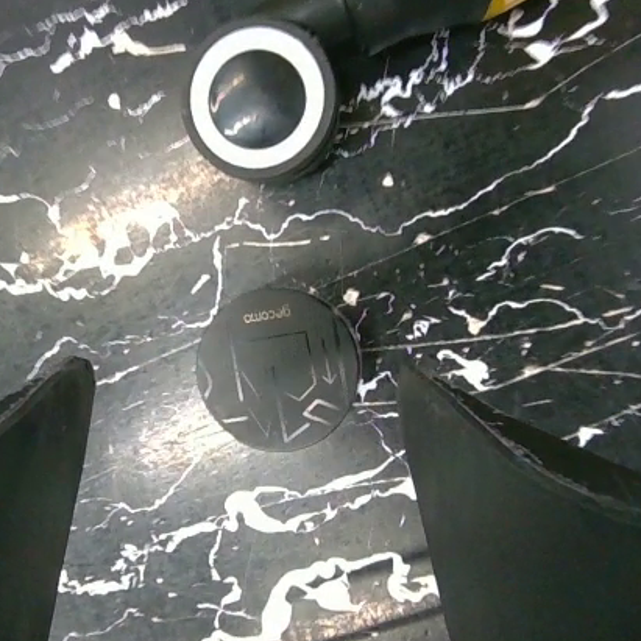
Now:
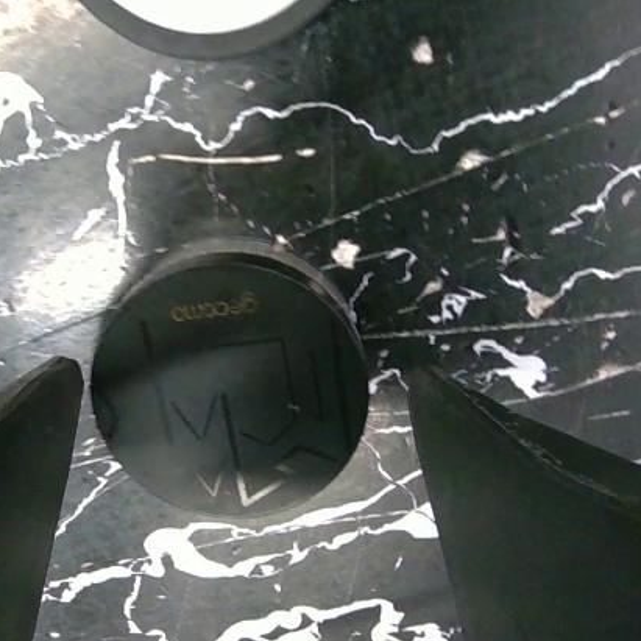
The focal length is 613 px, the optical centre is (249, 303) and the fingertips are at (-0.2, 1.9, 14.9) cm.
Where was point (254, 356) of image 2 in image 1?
[290, 342]
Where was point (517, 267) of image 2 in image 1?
[458, 302]
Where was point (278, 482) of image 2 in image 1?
[305, 425]
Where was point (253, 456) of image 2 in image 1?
[290, 407]
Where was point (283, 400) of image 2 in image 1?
[307, 370]
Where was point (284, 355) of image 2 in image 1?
[307, 341]
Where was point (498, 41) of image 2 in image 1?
[429, 173]
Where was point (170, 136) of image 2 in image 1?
[248, 232]
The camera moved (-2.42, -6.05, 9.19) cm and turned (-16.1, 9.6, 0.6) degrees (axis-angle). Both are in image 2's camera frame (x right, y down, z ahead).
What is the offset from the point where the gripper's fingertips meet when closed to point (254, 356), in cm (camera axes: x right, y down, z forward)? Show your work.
Match in image 1: (290, 342)
Lens distortion: small
With the camera's turn undone = (290, 342) rotated by (16.1, -9.6, -0.6) degrees = (186, 167)
Disparity in y = 167 - 356 = -189 px
Pixels from centre = 167 - 303 = -136 px
Depth = (focal length * move down - pixels from centre * move ahead) / disparity = (613 * (-6.05) - (-136) * 9.19) / (-189) = (-3708.65 - (-1249.84)) / (-189) = -2458.81 / (-189) = 13.0 cm
Right of the camera = (x - centre x) * depth / focal length = (254 - 249) * 13.0 / 613 = 0.1 cm
Down from the camera = (y - centre y) * depth / focal length = (356 - 303) * 13.0 / 613 = 1.1 cm
Offset = (right, down, depth) - fingertips = (0.1, 1.1, 13.0) - (-0.2, 1.9, 14.9) = (0.3, -0.8, -1.9) cm
Is that point where the fingertips would close? no
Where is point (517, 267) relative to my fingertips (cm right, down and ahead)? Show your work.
Match in image 1: (458, 302)
Lens distortion: small
With the camera's turn undone = (458, 302) rotated by (16.1, -9.6, -0.6) degrees = (353, 127)
Disparity in x = 353 - 517 = -164 px
Pixels from centre = 353 - 249 = 104 px
Depth = (focal length * move right - pixels from centre * move ahead) / disparity = (613 * (-2.42) - 104 * 9.19) / (-164) = (-1483.46 - 955.76) / (-164) = -2439.22 / (-164) = 14.9 cm
Right of the camera = (x - centre x) * depth / focal length = (517 - 249) * 14.9 / 613 = 6.5 cm
Down from the camera = (y - centre y) * depth / focal length = (267 - 303) * 14.9 / 613 = -0.9 cm
Offset = (right, down, depth) - fingertips = (6.5, -0.9, 14.9) - (-0.2, 1.9, 14.9) = (6.7, -2.8, 0.0) cm
Is that point where the fingertips would close? no
